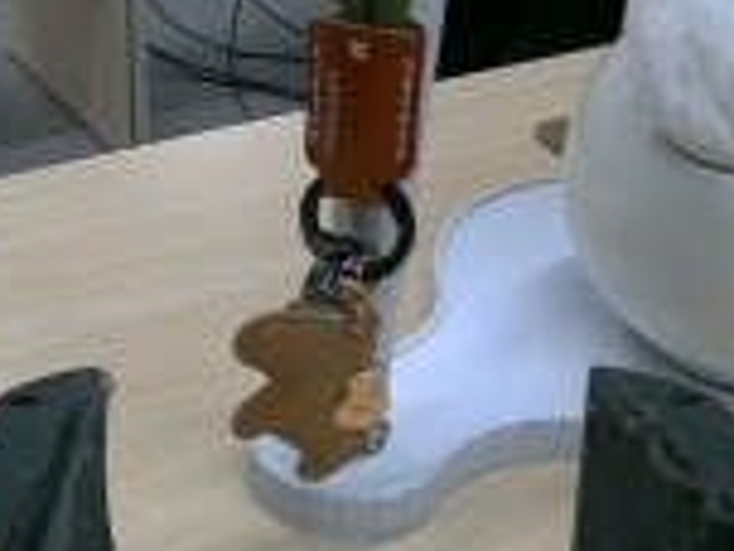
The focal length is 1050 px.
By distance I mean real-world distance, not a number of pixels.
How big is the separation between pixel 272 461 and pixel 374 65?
11.4cm

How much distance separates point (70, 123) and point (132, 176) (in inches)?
62.86

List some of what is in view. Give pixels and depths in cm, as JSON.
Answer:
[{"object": "keychain", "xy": [321, 374], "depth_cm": 25.6}]

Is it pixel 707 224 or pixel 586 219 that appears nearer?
pixel 707 224

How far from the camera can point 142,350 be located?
1.120 feet

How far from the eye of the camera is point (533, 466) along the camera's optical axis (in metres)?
0.31

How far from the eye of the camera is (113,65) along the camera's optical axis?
5.918 feet

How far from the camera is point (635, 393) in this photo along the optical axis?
0.10 meters

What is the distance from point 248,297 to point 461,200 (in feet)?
0.39

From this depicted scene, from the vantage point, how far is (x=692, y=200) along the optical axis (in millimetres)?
287

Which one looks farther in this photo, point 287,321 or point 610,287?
point 610,287

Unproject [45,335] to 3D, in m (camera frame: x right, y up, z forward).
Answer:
(-0.108, -0.020, 0.342)

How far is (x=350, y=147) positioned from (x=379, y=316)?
0.161 feet

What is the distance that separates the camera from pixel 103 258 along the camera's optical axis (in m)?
0.39

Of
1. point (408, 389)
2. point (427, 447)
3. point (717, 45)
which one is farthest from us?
point (408, 389)

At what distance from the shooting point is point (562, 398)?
12.54 inches

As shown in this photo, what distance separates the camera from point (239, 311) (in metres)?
0.36

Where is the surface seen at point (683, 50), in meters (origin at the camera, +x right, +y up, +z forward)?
(0.078, 0.055, 0.276)
